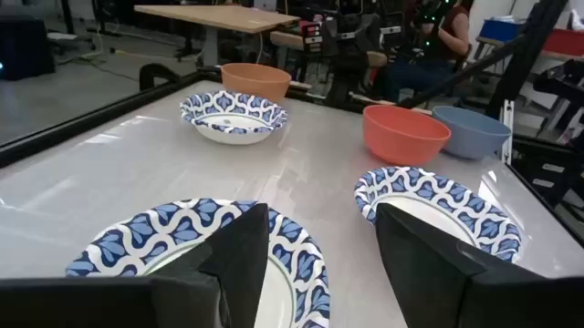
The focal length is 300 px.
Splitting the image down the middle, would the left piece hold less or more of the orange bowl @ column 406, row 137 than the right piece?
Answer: Less.
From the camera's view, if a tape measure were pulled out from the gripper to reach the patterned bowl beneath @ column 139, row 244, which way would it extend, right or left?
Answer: Left.
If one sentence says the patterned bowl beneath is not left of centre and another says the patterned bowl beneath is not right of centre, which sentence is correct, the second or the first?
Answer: The second.
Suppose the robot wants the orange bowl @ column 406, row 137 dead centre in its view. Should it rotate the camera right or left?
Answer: Right.
